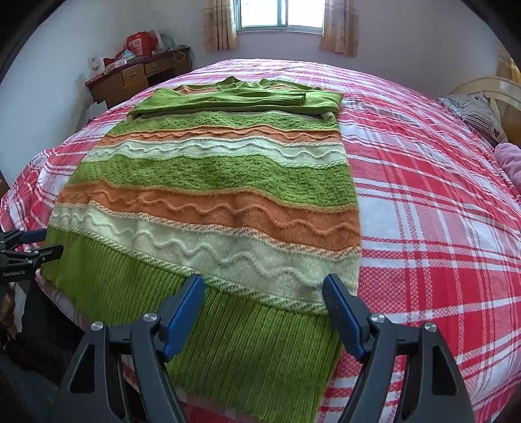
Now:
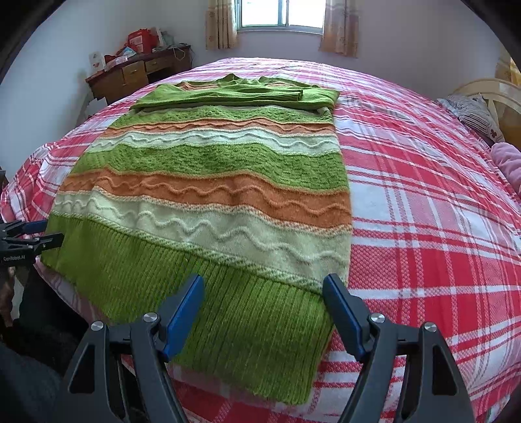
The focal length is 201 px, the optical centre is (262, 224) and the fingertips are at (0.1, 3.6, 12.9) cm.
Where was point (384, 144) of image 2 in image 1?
[392, 151]
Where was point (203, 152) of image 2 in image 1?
[202, 164]
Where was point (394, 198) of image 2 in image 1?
[403, 213]
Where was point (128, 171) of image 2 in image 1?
[125, 185]
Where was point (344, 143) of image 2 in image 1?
[351, 152]
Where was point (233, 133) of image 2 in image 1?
[234, 142]
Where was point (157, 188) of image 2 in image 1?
[154, 205]
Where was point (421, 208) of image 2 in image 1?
[430, 223]
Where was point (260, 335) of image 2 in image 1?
[264, 364]
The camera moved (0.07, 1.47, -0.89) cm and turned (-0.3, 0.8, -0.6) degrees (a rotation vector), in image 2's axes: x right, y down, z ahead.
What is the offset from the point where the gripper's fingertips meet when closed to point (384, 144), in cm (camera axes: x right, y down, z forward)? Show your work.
Same point in image 1: (392, 151)
Lens distortion: too large to triangulate
Depth ~ 22.7 cm
Right of the camera ~ 17.2 cm
Down from the camera ~ -11.2 cm
From the fingertips = (right, down, depth) - fingertips = (17.2, -11.2, 22.7) - (0.1, 3.6, 12.9) = (17.1, -14.8, 9.8) cm
Between the fingers? no
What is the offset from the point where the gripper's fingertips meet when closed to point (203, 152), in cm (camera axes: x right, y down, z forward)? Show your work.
Same point in image 1: (202, 164)
Lens distortion: too large to triangulate
Depth ~ 19.7 cm
Right of the camera ~ -6.3 cm
Down from the camera ~ -7.7 cm
From the fingertips = (right, down, depth) - fingertips = (-6.3, -7.7, 19.7) - (0.1, 3.6, 12.9) = (-6.4, -11.3, 6.8) cm
Between the fingers? no
